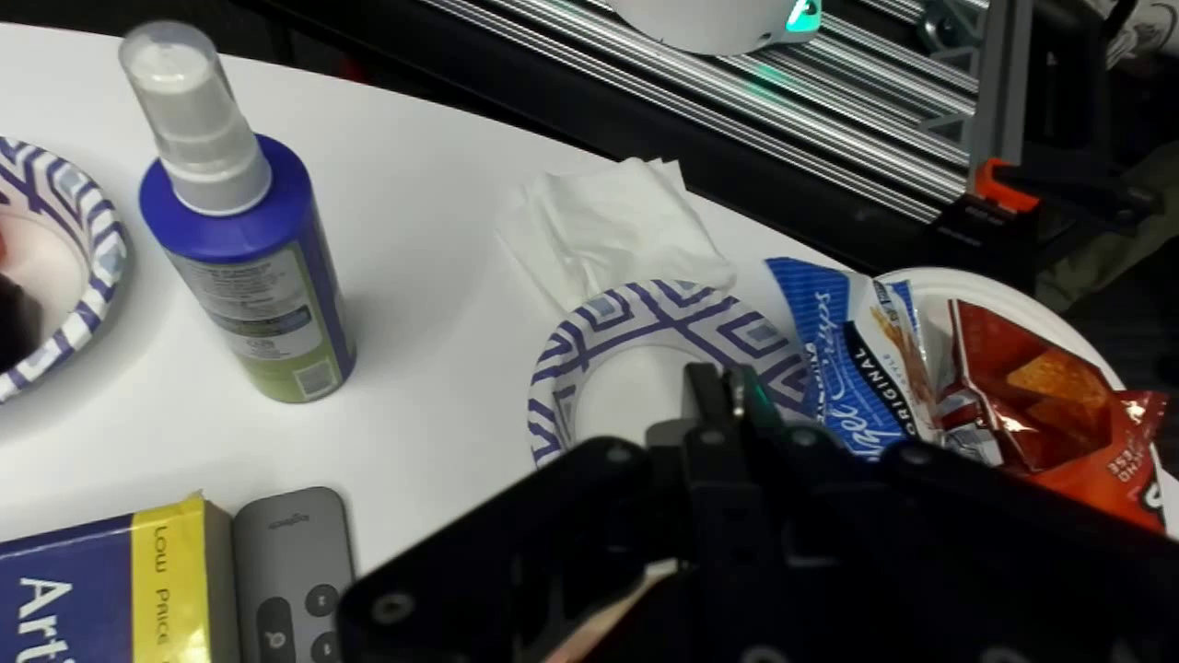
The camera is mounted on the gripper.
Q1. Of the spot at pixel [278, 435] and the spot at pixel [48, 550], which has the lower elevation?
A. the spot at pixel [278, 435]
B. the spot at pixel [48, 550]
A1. A. the spot at pixel [278, 435]

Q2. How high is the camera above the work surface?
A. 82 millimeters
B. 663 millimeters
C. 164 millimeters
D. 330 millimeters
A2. D. 330 millimeters

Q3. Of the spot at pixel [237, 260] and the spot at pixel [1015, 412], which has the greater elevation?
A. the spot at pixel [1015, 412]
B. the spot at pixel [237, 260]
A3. B. the spot at pixel [237, 260]

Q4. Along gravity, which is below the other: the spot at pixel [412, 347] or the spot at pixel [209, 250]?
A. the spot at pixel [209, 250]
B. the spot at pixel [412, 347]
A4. B. the spot at pixel [412, 347]

